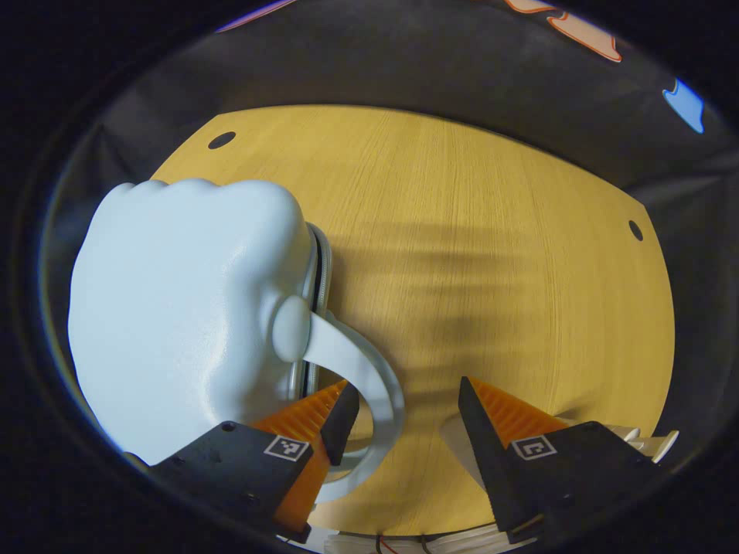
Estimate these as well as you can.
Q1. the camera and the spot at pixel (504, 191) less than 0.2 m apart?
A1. No.

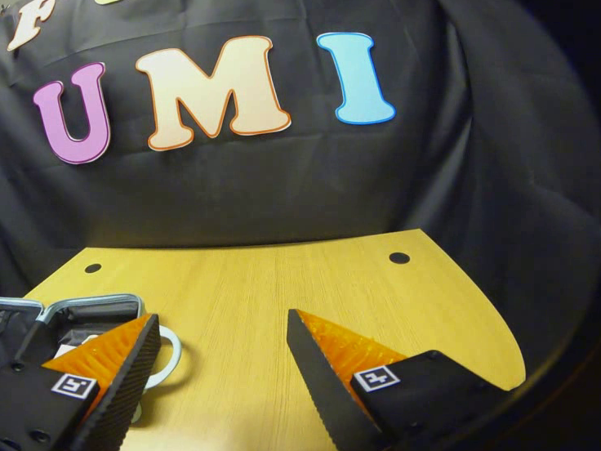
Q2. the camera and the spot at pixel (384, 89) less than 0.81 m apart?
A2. Yes.

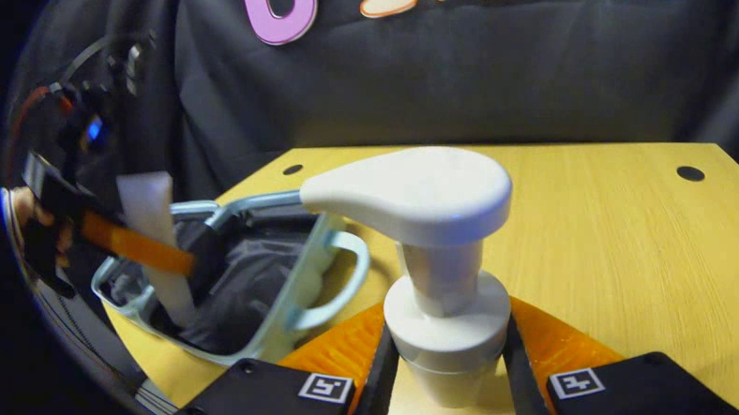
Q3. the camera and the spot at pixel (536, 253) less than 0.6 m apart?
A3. Yes.

